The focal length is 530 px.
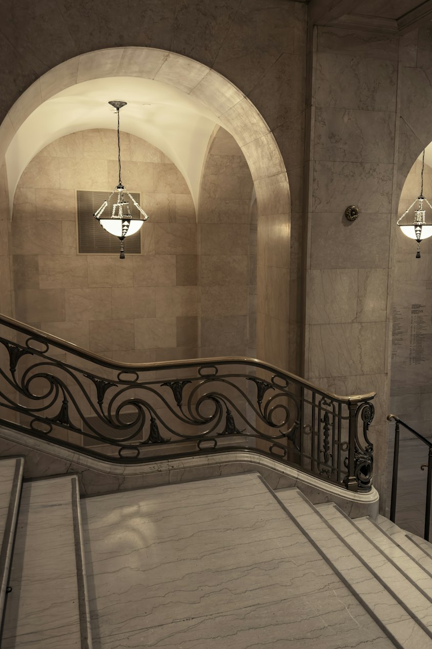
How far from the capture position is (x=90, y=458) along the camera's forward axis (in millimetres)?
4362

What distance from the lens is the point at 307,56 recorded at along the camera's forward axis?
5.19 metres

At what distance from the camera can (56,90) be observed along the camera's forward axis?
5192 millimetres

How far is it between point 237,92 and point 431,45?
89.5 inches

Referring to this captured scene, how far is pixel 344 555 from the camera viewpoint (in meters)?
3.76

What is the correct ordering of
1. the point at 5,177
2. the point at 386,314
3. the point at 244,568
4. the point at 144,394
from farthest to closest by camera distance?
the point at 144,394, the point at 5,177, the point at 386,314, the point at 244,568

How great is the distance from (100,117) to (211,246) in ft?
8.98

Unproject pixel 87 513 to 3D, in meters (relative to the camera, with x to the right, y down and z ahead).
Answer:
(-0.95, 1.40, 4.01)

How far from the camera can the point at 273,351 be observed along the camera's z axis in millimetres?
6052

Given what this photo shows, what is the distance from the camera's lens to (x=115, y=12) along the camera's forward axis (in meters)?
4.62

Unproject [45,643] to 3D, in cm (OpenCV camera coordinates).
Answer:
(-81, 152, 261)

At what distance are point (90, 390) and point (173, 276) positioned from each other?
2475mm

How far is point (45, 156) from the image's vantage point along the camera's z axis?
29.0ft

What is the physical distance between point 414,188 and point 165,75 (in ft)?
20.9

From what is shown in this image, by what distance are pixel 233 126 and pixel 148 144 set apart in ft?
12.4

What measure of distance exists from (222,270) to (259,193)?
10.4ft

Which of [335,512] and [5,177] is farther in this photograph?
[5,177]

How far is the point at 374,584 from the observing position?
11.2ft

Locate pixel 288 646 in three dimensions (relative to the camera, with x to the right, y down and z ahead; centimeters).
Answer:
(37, 165, 279)

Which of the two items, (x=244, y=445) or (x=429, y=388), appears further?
(x=429, y=388)

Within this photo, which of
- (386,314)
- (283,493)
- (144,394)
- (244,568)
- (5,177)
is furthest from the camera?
(144,394)

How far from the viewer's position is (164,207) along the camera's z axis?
31.3ft

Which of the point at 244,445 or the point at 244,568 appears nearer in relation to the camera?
the point at 244,568
